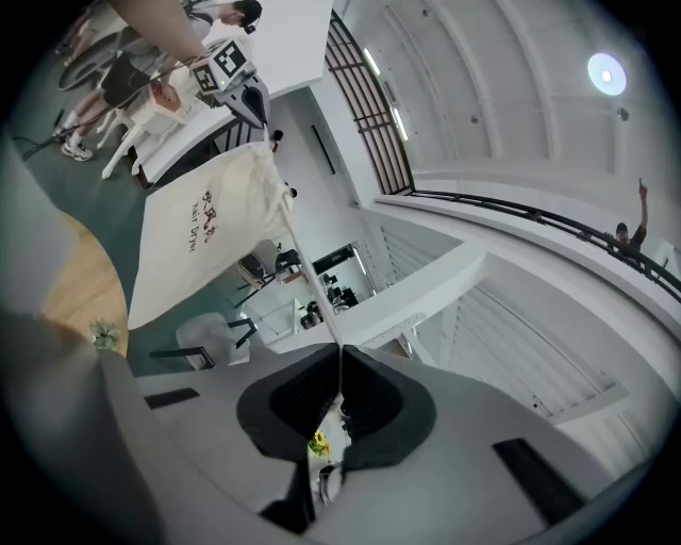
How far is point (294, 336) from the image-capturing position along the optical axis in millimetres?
1058

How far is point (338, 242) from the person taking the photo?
4.499m

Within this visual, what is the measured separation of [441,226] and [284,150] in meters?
3.576

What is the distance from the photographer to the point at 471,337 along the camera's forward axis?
5.873ft

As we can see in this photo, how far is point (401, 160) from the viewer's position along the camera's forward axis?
286.7 cm

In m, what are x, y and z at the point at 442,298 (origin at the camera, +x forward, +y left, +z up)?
(0.958, -0.647, -0.203)

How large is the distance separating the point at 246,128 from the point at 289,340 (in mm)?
3838

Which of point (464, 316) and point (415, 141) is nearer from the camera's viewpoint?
point (464, 316)

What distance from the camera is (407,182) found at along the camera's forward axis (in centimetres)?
312.8

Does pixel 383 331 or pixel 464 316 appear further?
pixel 464 316

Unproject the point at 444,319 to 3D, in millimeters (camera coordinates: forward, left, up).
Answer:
(2396, -1690, -877)

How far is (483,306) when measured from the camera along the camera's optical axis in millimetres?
1439

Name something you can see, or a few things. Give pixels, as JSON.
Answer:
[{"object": "bag", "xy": [208, 229]}]

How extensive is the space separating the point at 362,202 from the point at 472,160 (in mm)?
3361

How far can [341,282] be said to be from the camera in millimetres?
5949

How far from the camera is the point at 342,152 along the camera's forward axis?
97.97 inches

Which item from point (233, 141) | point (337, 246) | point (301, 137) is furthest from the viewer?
point (337, 246)

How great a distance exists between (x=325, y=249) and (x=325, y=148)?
8.358ft
